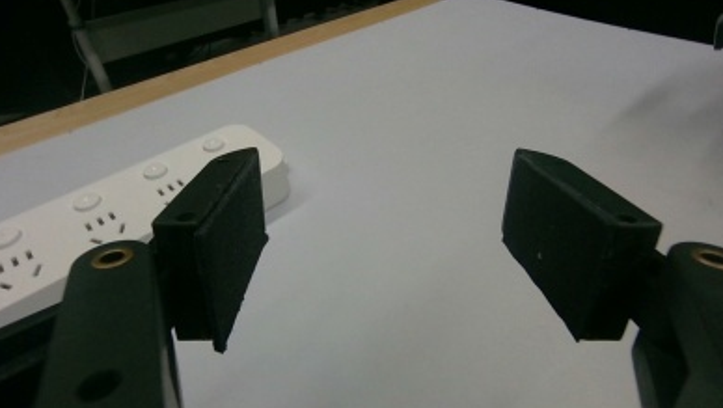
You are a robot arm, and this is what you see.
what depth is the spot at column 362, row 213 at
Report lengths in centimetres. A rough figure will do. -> Approximately 27 centimetres.
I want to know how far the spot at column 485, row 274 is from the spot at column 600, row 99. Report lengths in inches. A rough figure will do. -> Estimated: 10 inches.
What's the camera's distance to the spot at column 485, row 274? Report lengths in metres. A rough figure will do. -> Around 0.24 metres.
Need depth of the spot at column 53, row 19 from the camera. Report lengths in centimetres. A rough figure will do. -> I'd estimate 131 centimetres.
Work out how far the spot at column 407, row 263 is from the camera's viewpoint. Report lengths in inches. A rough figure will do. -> Approximately 10 inches.
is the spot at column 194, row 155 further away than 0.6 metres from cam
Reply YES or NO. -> NO.
